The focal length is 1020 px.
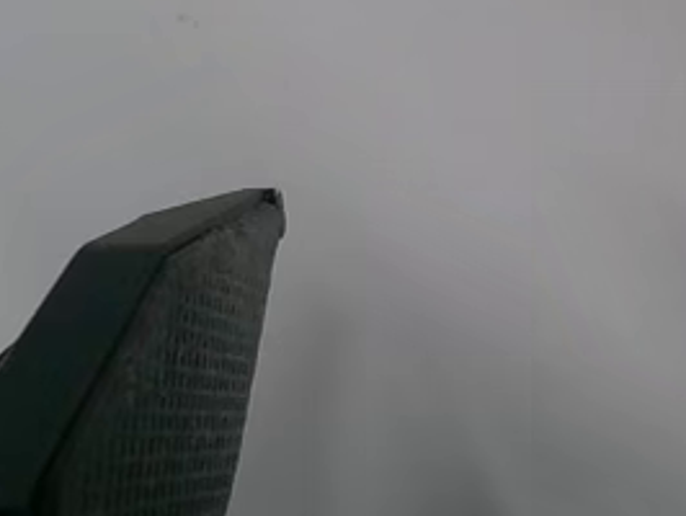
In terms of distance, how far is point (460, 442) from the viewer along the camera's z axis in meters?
0.133

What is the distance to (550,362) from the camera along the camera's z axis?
0.138 metres

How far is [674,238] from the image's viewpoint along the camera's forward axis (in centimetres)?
14.8

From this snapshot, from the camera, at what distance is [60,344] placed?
2.86 inches

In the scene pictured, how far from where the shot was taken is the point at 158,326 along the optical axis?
7.7cm

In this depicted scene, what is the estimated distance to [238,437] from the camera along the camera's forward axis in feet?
0.309

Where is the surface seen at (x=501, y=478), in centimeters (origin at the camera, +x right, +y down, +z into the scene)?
(2.0, 2.7, 12.9)

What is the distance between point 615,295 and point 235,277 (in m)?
0.068

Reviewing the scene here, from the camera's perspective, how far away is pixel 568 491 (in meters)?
0.127

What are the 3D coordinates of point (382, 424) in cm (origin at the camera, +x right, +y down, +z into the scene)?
(0.6, 2.1, 13.5)

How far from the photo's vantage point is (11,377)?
0.071 meters

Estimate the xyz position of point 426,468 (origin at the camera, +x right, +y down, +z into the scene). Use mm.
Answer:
(11, 26, 131)

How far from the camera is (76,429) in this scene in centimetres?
6.7
